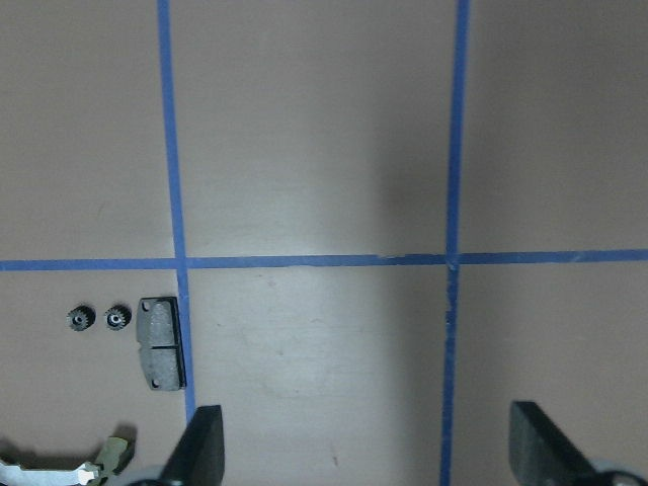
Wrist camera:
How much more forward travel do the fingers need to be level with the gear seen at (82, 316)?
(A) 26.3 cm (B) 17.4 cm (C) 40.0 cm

A

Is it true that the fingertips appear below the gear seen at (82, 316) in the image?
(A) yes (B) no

A

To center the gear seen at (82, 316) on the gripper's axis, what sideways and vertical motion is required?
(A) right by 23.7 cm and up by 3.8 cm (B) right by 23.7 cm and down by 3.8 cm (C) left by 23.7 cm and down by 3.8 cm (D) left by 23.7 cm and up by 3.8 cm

C

